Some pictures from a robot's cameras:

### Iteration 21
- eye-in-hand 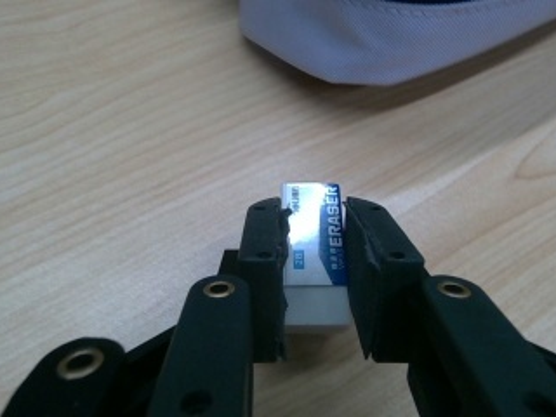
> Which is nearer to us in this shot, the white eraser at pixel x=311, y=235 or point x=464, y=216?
white eraser at pixel x=311, y=235
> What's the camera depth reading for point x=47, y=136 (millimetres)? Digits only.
146
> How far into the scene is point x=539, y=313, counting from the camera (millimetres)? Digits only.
111

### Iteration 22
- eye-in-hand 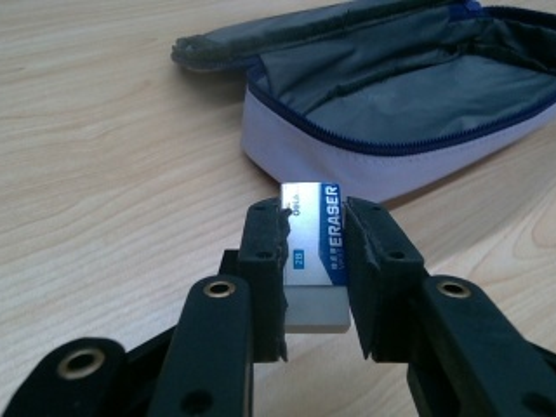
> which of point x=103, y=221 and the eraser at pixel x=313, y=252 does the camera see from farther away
point x=103, y=221
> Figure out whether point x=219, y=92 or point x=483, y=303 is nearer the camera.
point x=483, y=303
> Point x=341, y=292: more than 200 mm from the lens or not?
No.

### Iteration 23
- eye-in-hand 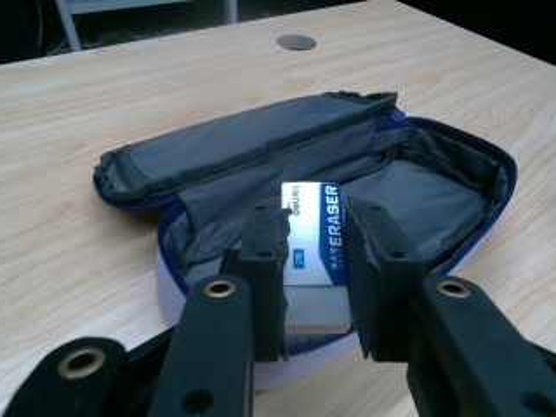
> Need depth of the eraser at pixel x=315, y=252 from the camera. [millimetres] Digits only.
101
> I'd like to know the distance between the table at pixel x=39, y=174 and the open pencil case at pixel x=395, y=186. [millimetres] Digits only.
256
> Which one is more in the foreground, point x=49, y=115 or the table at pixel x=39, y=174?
table at pixel x=39, y=174

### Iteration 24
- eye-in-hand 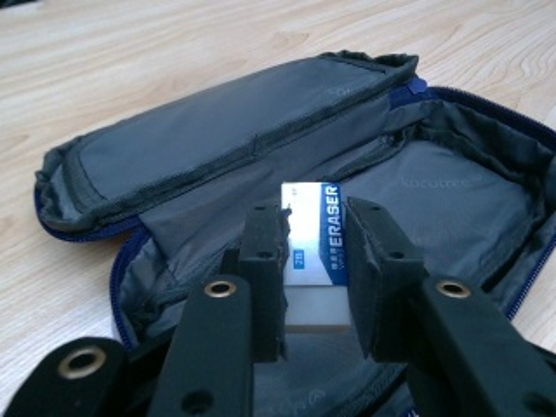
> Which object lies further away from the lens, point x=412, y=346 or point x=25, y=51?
point x=25, y=51
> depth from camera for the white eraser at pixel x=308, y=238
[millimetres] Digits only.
105

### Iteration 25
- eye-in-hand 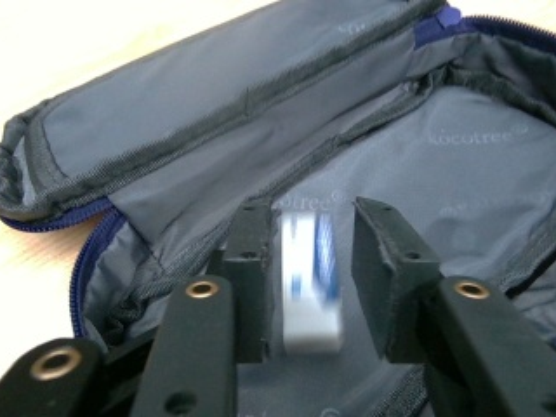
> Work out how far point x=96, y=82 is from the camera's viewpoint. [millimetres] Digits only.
185
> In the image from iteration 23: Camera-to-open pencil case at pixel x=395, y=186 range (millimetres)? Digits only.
270
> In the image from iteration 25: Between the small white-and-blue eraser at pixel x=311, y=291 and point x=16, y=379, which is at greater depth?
small white-and-blue eraser at pixel x=311, y=291
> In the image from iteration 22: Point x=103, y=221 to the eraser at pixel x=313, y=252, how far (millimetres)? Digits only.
124
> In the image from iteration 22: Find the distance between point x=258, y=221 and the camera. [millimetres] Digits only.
94
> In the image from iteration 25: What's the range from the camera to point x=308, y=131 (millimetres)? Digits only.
169
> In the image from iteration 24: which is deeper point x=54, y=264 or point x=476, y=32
point x=476, y=32
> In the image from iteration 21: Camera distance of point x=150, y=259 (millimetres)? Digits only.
119
